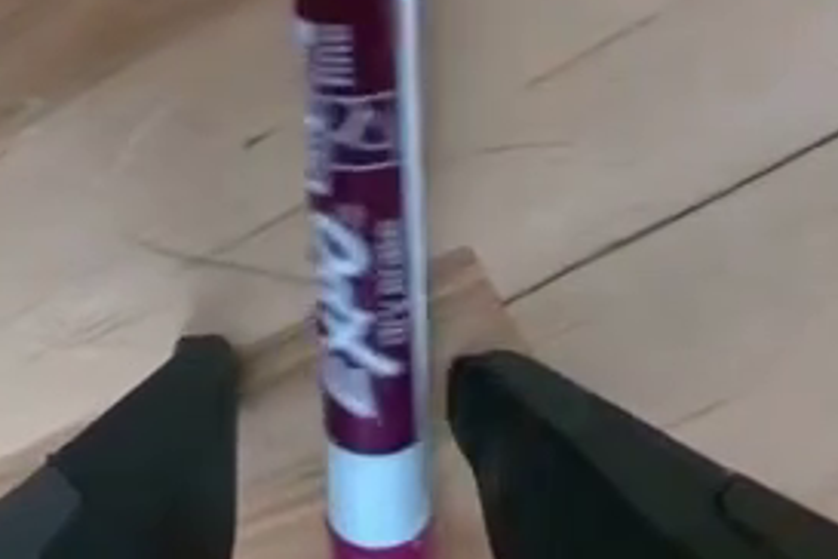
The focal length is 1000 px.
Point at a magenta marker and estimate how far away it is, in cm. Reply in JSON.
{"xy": [345, 118], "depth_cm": 8.9}
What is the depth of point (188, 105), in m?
0.099
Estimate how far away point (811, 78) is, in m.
0.091
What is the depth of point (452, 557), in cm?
12.2
